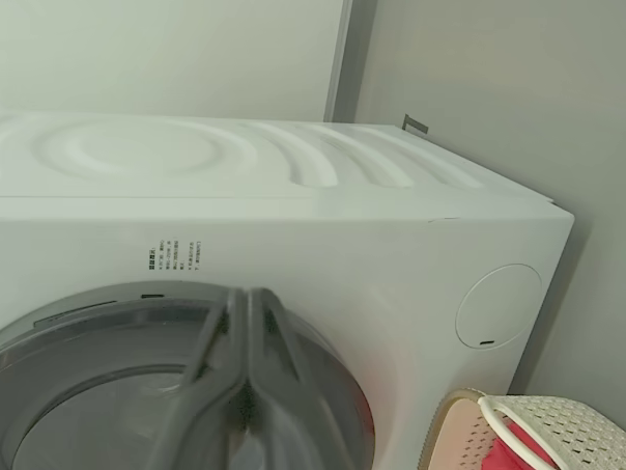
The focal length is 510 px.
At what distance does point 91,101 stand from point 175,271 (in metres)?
0.629

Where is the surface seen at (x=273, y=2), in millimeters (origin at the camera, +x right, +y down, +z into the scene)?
(-71, -406, 907)

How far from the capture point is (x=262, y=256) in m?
0.381

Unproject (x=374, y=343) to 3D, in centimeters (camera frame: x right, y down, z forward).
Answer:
(5.2, 9.5, 45.2)

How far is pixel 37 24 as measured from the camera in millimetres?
779

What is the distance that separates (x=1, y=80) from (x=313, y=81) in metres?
0.551

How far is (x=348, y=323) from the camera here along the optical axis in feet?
1.425

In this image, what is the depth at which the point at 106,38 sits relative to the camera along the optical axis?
825 millimetres

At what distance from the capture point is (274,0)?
0.906m

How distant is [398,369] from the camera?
0.475m

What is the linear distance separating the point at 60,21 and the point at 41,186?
0.572m

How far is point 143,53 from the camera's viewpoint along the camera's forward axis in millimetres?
854

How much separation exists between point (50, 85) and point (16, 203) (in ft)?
1.935

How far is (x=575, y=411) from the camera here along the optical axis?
466 mm

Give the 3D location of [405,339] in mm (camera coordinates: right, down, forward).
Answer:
(79, 92, 462)

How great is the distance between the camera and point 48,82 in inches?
32.10
